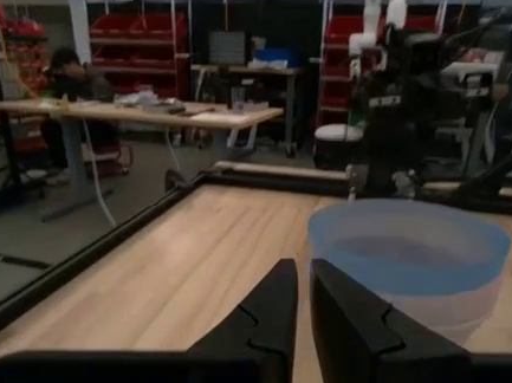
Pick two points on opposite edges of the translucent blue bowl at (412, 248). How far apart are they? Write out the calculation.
True span: about 16.6 cm
Edges: (337, 204), (495, 295)
Span in the image = sqrt((495 - 337)^2 + (295 - 204)^2) = 182 px
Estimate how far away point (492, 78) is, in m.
0.537
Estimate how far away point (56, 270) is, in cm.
43.1
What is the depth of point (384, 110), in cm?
54.4
